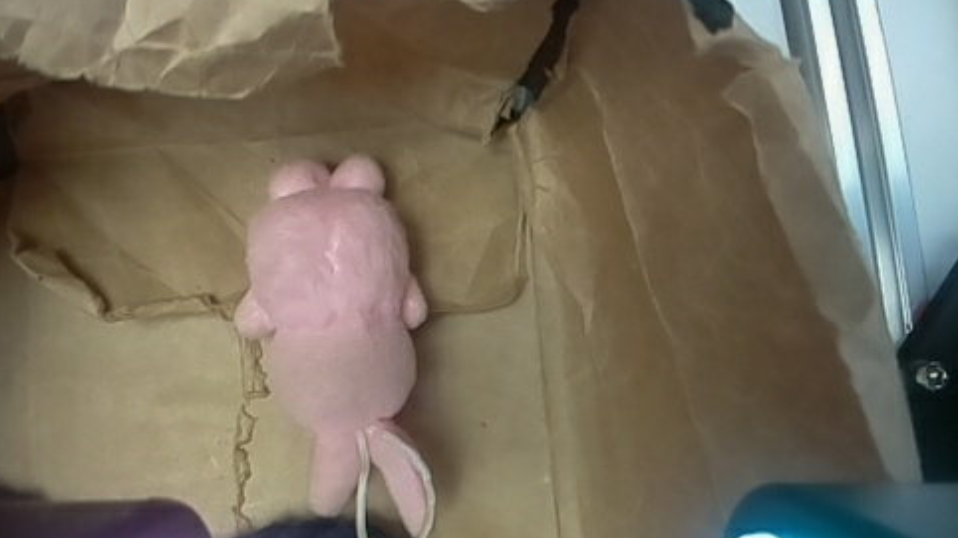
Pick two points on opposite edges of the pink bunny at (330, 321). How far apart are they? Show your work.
Physical size: about 9.3 cm
Edge pixels: (330, 169), (330, 515)
Size in pixels = 515 - 169 = 346 px
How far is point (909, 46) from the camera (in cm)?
23.6
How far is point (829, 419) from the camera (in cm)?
8.4
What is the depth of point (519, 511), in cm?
19.1
